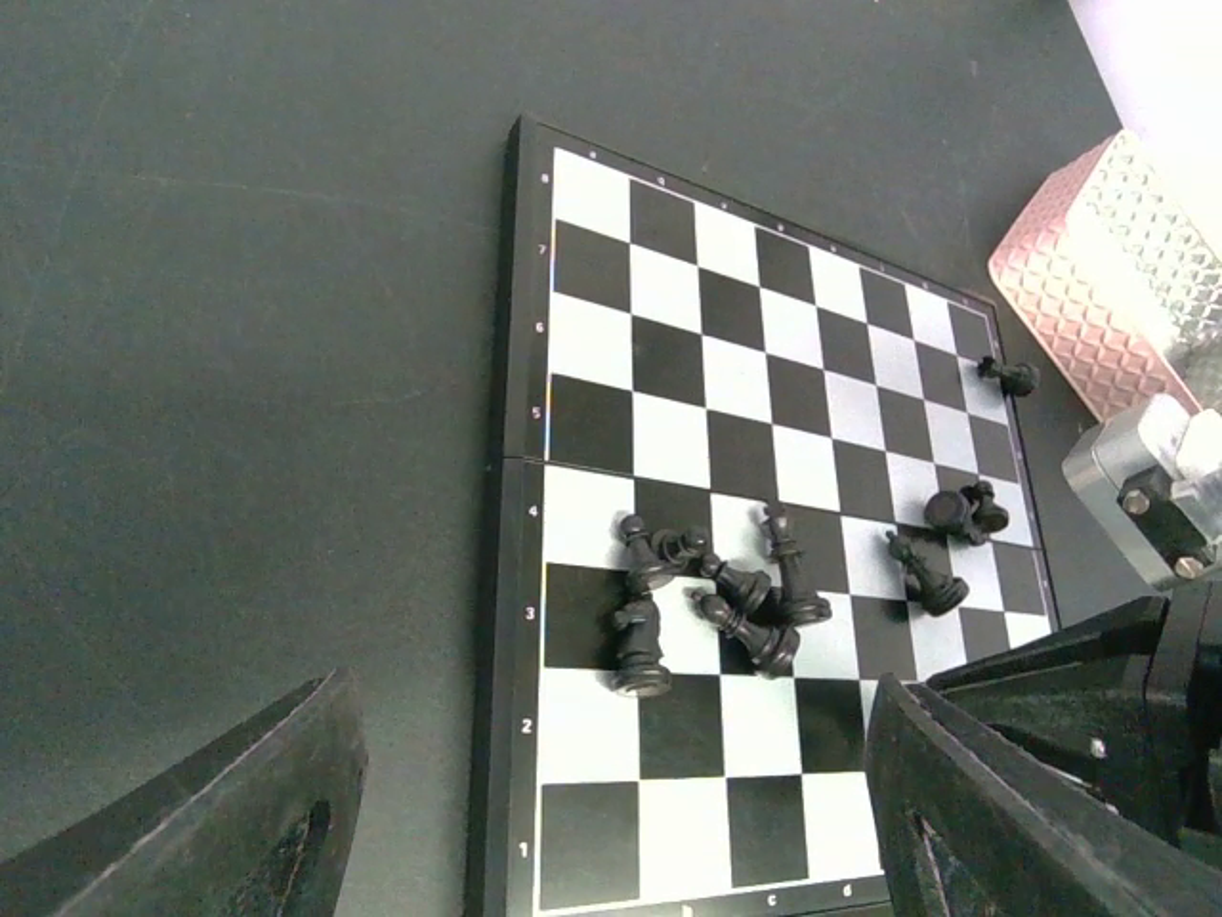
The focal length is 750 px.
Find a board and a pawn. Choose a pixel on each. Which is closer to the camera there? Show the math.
Board: pixel (711, 362), depth ≈ 28.8 cm
Pawn: pixel (770, 648), depth ≈ 24.1 cm
Comparison: 24.1 < 28.8
Closer to the camera: pawn
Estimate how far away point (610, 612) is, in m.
0.234
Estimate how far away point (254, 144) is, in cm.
24.2
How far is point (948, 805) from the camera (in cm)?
7.3
